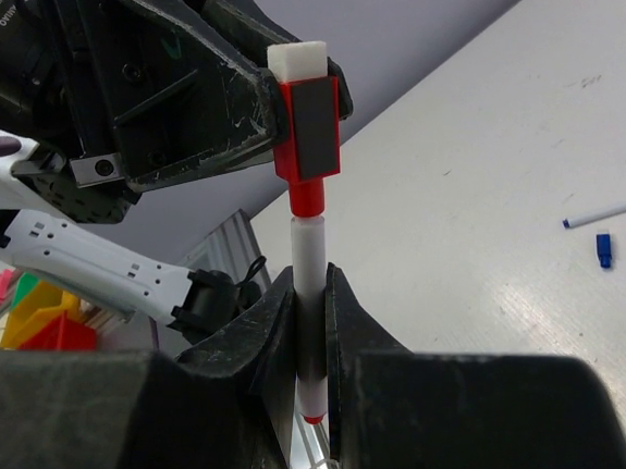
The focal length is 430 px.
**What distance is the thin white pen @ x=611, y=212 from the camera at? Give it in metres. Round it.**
0.43

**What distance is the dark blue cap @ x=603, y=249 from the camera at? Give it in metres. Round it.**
0.41

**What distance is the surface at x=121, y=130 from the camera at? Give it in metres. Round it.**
0.15

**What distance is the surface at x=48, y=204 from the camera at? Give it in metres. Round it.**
0.29

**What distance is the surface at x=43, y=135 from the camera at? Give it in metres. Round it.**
0.23

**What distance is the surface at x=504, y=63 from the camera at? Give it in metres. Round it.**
0.65

